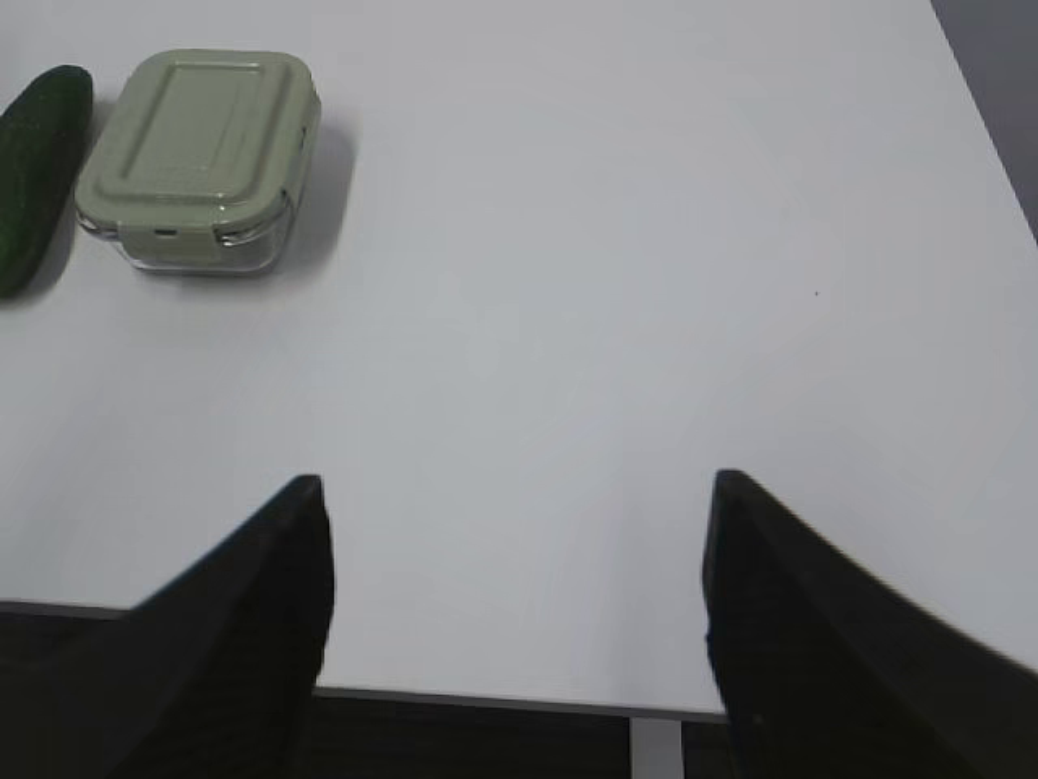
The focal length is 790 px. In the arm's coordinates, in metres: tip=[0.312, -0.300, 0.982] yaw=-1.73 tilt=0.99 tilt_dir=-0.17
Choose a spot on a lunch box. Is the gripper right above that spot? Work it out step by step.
Lunch box: pixel (203, 158)
Going straight down, the gripper lands at: (498, 732)
Error right in the image ≈ -0.149 m
Error up in the image ≈ 0.268 m
Image right, in the arm's axes = (cos(yaw), sin(yaw)) = (cos(-1.73), sin(-1.73)) = (-0.159, -0.987)
Image up, in the arm's axes = (-sin(yaw), cos(yaw)) = (0.987, -0.159)
Move = error right × image right + error up × image up = -0.149 × (-0.159, -0.987) + 0.268 × (0.987, -0.159) = (0.288, 0.104) m
Goal = tip + move = (0.312, -0.300) + (0.288, 0.104) = (0.600, -0.196) m
Distance to move = √(0.288² + 0.104²) = 0.306 m
Lined up (within 0.02 m)? 0.306 ≥ 0.02, so no
